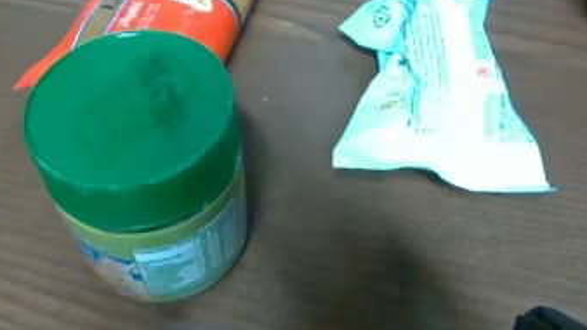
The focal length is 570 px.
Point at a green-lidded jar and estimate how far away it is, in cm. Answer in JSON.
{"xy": [131, 115], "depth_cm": 17.0}
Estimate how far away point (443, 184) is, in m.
0.244
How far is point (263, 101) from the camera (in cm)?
28.1
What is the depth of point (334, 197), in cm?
24.4
